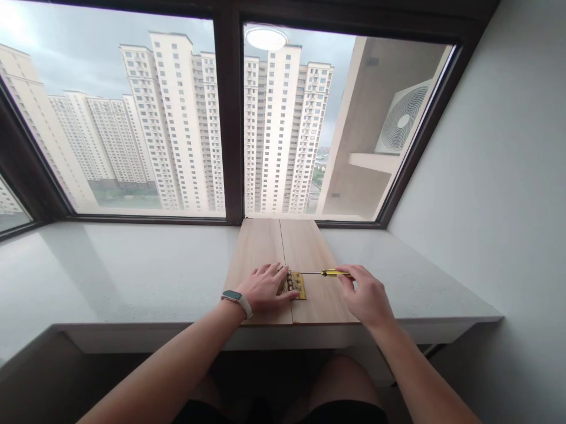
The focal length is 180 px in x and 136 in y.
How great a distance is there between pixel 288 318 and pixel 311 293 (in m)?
0.101

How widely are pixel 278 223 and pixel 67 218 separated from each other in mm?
964

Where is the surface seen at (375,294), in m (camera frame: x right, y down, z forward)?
(0.162, 0.190, 0.330)

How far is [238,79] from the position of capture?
1.823 feet

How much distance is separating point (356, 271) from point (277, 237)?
1.296 ft

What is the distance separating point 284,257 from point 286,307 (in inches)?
7.93

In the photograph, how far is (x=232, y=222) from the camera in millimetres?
855

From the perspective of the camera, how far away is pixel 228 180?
0.737m

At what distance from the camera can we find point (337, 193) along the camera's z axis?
175.9cm

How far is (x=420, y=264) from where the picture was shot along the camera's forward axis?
704 mm

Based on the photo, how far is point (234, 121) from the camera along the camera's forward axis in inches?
24.30

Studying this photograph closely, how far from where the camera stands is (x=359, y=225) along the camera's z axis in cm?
96.6

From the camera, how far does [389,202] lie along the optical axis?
0.880m

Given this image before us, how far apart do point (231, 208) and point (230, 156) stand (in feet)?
0.939

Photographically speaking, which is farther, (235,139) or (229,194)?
(229,194)

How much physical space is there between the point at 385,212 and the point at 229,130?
83.0 cm

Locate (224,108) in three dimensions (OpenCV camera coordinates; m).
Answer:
(-0.196, -0.453, 0.595)

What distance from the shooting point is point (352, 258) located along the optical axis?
0.785 meters

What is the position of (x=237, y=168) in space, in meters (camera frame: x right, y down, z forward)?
(-0.181, -0.226, 0.712)
